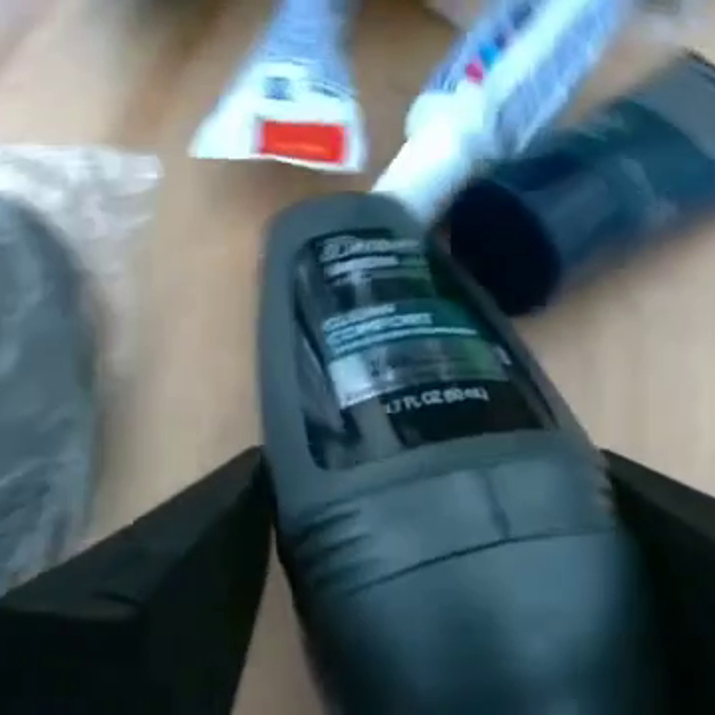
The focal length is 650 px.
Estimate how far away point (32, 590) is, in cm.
6.1
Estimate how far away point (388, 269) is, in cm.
10.0
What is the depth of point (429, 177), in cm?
13.1
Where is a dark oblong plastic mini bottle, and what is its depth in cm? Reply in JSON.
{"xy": [406, 378], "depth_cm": 8.7}
